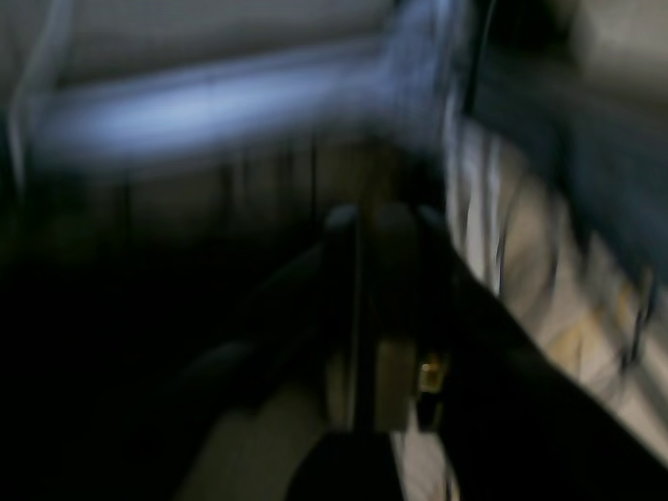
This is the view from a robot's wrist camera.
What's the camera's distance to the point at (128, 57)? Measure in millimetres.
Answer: 589 mm
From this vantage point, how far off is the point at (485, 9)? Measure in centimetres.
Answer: 38.0 cm
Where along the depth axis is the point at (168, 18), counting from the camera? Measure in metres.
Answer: 0.575 m
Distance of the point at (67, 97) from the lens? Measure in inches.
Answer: 23.3 in
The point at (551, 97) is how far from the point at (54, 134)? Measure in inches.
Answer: 20.8 in
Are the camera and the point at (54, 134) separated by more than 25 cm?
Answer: Yes
